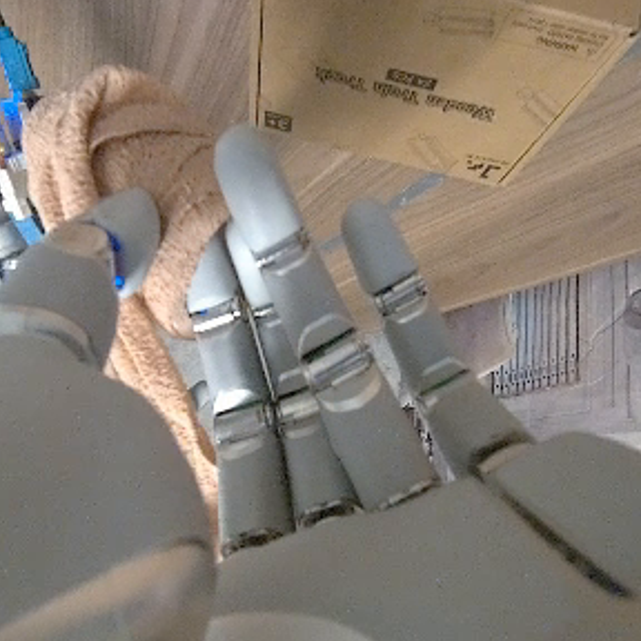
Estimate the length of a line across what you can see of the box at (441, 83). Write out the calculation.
Actual size ≈ 20.6 cm
Edges: (254, 83), (593, 83)
Apparent size = 593 - 254 = 339 px
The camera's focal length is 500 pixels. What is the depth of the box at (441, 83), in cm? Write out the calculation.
Depth = focal length * actual size / apparent size = 500 * 20.6 / 339 = 30.4 cm
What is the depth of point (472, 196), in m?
0.52
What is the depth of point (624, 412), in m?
0.56
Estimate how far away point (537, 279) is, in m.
0.65
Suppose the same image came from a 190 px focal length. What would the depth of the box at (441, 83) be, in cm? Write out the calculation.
Depth = focal length * actual size / apparent size = 190 * 20.6 / 339 = 11.5 cm
